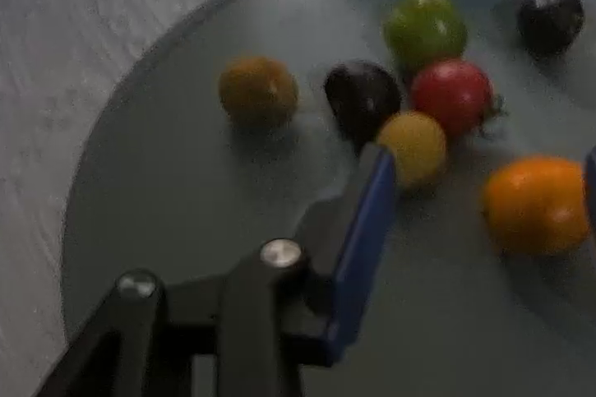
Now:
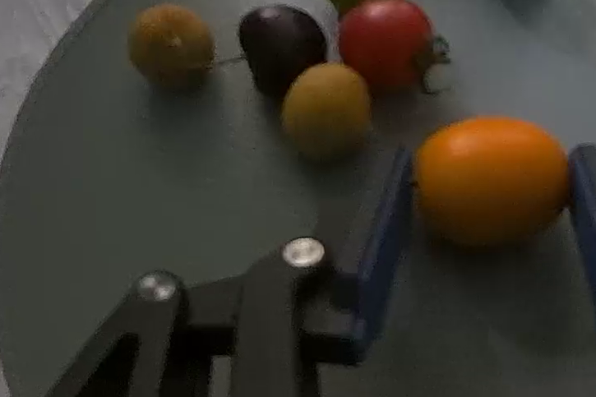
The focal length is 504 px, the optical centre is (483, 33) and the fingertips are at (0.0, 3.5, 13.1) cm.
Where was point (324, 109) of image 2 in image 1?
[412, 152]
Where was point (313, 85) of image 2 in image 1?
[402, 131]
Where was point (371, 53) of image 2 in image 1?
[444, 106]
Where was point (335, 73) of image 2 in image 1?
[419, 123]
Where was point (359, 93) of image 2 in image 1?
[439, 139]
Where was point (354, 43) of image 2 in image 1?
[429, 99]
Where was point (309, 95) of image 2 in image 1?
[399, 140]
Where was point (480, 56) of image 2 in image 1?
[522, 109]
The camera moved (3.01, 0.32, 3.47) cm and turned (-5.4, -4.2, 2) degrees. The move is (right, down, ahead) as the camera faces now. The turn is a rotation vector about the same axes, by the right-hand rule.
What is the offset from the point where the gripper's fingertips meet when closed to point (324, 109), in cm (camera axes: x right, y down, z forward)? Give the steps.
Match in image 1: (412, 152)
Lens distortion: small
Without the rotation = (412, 152) rotated by (5.4, 4.2, -2) degrees = (454, 104)
Disparity in x = 454 - 324 = 130 px
Pixels from centre = 454 - 483 = -29 px
Depth = (focal length · move right - pixels from centre · move ahead) / disparity = (504 · 3.01 - (-29) · 3.47) / 130 = (1517.04 - (-100.63)) / 130 = 1617.67 / 130 = 12.4 cm
Right of the camera ≈ -4.1 cm
Down from the camera ≈ 2.0 cm
Offset = (right, down, depth) - fingertips = (-4.1, 2.0, 12.4) - (0.0, 3.5, 13.1) = (-4.1, -1.5, -0.7) cm
Between the fingers? maybe
